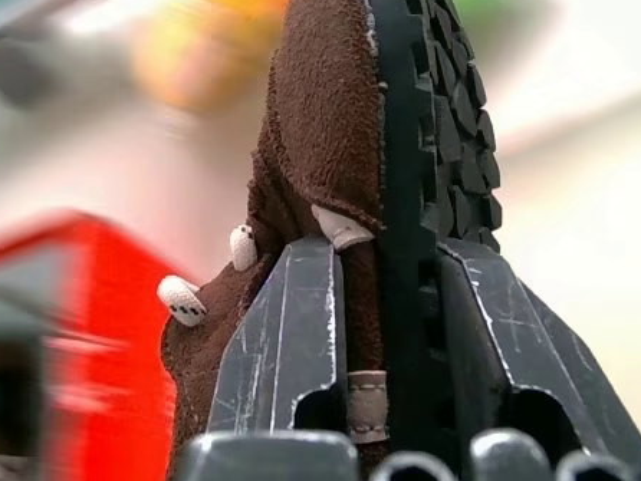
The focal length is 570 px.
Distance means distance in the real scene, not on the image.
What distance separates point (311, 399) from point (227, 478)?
0.049ft

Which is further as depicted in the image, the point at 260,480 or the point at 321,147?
the point at 321,147

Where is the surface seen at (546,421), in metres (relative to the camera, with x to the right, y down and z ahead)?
(0.025, 0.020, 0.061)

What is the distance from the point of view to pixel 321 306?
2.82 inches

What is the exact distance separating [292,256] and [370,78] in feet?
0.108

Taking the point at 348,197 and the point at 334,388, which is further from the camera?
the point at 348,197

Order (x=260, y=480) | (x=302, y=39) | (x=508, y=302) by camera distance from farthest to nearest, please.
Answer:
(x=302, y=39) → (x=508, y=302) → (x=260, y=480)

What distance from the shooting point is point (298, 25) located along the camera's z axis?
0.352ft

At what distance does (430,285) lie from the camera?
8.4 cm

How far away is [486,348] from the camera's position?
0.065 metres

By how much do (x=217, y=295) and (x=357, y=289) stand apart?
51mm

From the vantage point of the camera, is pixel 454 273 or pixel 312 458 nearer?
pixel 312 458

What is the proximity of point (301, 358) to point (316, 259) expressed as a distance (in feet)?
0.071

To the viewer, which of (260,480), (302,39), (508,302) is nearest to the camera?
(260,480)

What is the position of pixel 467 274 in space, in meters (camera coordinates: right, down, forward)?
(0.020, 0.005, 0.076)

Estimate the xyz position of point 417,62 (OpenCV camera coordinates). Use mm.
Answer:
(17, -31, 97)

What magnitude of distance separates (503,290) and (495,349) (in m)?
0.010

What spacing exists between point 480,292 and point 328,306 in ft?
0.064

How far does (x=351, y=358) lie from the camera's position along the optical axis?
8.0cm

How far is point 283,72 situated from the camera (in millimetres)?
107

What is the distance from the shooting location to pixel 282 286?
0.076 meters

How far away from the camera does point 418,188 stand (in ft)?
0.286

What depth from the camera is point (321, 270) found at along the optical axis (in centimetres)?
8.0
